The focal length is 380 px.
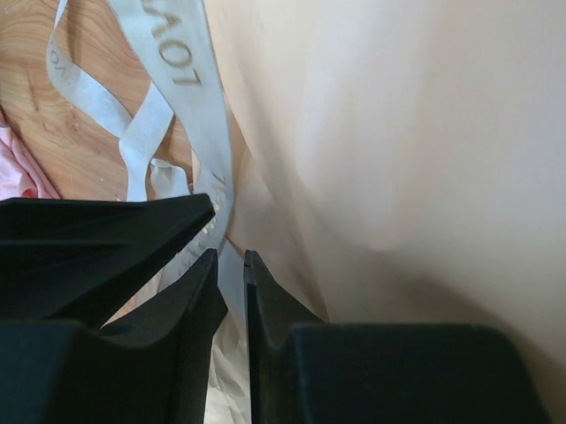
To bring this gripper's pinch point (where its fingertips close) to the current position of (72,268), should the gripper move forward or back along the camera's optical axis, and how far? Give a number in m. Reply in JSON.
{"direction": "back", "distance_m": 0.027}

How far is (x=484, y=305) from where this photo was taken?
103 mm

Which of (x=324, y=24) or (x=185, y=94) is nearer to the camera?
(x=324, y=24)

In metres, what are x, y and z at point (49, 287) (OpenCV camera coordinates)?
(-0.075, 0.024, 0.115)

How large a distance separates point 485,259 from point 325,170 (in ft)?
0.176

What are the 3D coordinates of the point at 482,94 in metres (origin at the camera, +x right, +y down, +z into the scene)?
(0.048, -0.028, 0.096)

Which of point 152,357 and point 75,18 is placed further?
point 75,18

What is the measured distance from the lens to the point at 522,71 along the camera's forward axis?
0.090 meters

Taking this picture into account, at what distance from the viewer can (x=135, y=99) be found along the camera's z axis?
8.91 inches

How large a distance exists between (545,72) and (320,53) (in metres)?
0.058

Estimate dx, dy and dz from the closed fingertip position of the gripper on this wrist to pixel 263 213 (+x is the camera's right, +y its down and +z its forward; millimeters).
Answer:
(12, -18, 8)

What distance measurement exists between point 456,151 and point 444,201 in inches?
0.54

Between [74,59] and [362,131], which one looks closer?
[362,131]

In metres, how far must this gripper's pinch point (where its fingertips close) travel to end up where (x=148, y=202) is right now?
0.040

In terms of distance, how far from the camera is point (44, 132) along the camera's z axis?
34.9 cm

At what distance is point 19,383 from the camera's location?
0.028 meters

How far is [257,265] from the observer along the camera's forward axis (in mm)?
123

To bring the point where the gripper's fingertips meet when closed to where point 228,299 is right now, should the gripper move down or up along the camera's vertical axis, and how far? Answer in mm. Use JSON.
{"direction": "down", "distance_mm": 25}

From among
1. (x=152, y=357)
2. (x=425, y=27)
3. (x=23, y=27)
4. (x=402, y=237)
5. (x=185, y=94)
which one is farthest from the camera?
(x=23, y=27)

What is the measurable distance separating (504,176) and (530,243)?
0.055 feet

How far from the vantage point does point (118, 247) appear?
0.127 meters

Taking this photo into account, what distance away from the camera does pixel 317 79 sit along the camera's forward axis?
12.3 cm

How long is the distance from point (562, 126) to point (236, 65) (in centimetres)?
10.5

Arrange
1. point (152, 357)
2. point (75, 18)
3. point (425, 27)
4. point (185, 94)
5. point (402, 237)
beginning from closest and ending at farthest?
point (152, 357) < point (425, 27) < point (402, 237) < point (185, 94) < point (75, 18)

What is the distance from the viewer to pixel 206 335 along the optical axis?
0.342ft

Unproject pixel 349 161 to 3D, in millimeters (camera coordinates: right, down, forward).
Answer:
(21, -16, 124)

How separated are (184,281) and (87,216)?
0.061 m
